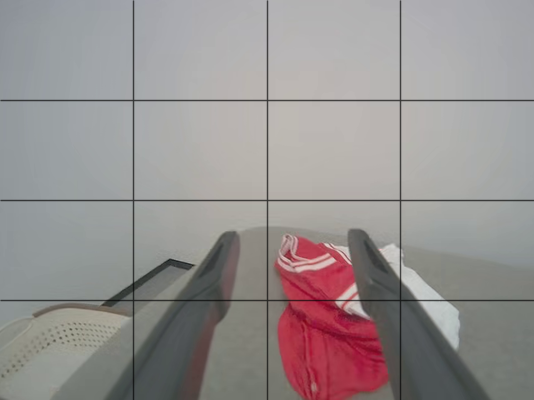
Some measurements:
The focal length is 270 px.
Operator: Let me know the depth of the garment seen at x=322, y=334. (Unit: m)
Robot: 0.283 m.
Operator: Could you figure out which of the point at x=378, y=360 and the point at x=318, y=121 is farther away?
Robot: The point at x=318, y=121.
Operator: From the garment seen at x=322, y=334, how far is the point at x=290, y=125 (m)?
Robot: 0.503 m.
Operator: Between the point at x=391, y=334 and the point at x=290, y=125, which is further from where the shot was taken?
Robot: The point at x=290, y=125.
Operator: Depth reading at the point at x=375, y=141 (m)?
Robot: 0.609 m.
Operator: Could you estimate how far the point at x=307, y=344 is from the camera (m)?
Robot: 0.277 m.
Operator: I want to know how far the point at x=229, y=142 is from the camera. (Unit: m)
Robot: 0.738 m.
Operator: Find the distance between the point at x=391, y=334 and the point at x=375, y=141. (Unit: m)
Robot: 0.612 m.
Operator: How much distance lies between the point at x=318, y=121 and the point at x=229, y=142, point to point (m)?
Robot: 0.245 m.
